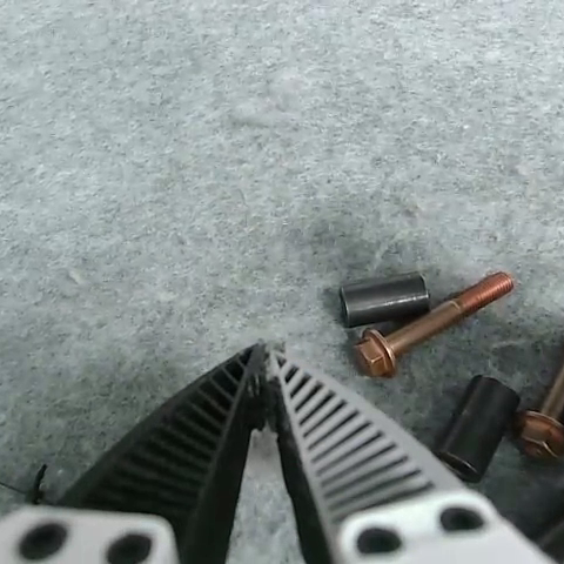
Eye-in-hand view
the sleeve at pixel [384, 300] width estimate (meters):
0.017
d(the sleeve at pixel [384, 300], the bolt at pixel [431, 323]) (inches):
0.8
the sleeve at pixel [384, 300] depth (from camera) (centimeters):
20.6
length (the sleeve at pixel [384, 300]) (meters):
0.034
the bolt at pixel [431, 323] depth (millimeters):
203
